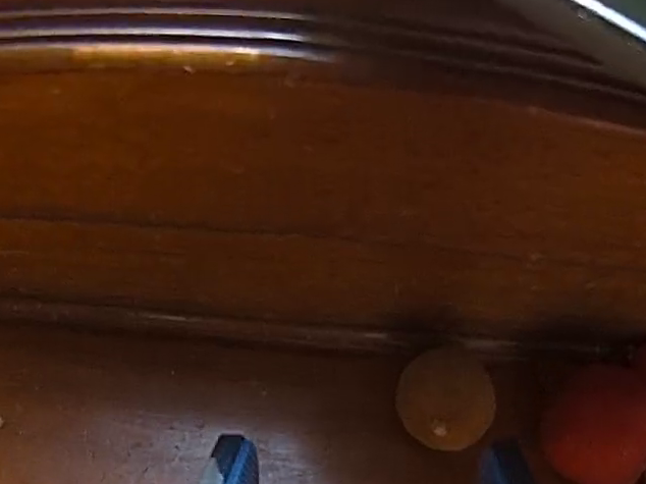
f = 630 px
(1) Along the image's horizontal, which way should someone push the lone yellowish fruit at (445,397) to move it toward the red fruit at (603,428), right or left?
Solution: right
(2) When pixel columns are numbered from the left, which object has the smaller column index, the lone yellowish fruit at (445,397) or the red fruit at (603,428)?
Solution: the lone yellowish fruit
